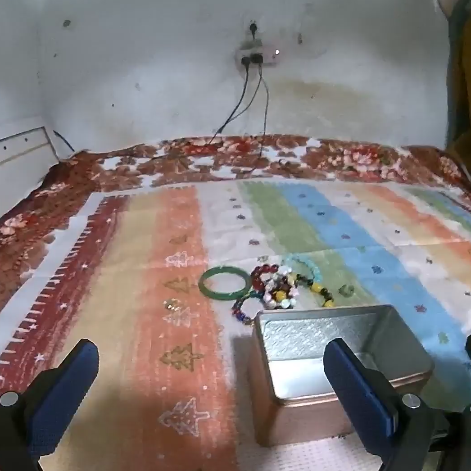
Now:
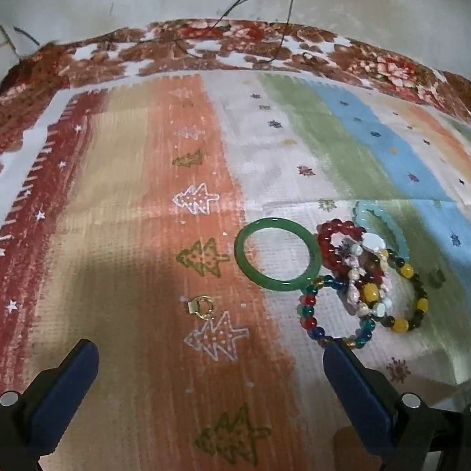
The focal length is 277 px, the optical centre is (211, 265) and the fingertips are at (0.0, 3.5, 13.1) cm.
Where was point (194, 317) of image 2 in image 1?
[170, 309]
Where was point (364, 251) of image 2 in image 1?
[278, 276]
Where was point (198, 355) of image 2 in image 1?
[169, 324]
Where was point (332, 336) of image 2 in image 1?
[250, 317]
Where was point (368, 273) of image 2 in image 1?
[278, 286]
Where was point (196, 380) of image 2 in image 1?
[165, 333]
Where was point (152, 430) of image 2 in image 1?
[136, 354]
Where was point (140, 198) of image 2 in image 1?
[147, 259]
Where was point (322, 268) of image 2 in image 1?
[251, 288]
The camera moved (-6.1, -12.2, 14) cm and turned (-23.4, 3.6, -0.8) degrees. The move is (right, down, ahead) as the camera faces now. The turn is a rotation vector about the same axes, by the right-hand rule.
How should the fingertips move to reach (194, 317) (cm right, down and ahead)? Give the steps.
Match in image 1: (170, 309)
Lens distortion: small
Without the rotation = (170, 309) rotated by (23.4, -3.6, 0.8) degrees = (151, 193)
Shift in y = 193 - 317 = -124 px
Pixels from centre = 193 - 265 = -72 px
Depth = (focal length · move down - pixels from centre · move ahead) / shift = (277 · (-12.2) - (-72) · 14) / (-124) = (-3379.4 - (-1008)) / (-124) = -2371.4 / (-124) = 19.1 cm
Right of the camera = (x - centre x) · depth / focal length = (194 - 211) · 19.1 / 277 = -1.2 cm
Down from the camera = (y - centre y) · depth / focal length = (317 - 265) · 19.1 / 277 = 3.6 cm
From the fingertips = (right, down, depth) - fingertips = (-1.2, 3.6, 19.1) - (0.0, 3.5, 13.1) = (-1.2, 0.1, 6.0) cm
Between the fingers? no
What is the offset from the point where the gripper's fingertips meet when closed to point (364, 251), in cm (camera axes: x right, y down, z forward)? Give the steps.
Match in image 1: (278, 276)
Lens distortion: too large to triangulate
Estimated depth ≈ 21.4 cm
Right of the camera ≈ 13.3 cm
Down from the camera ≈ -1.2 cm
From the fingertips = (right, down, depth) - fingertips = (13.3, -1.2, 21.4) - (0.0, 3.5, 13.1) = (13.3, -4.7, 8.3) cm
Between the fingers? no
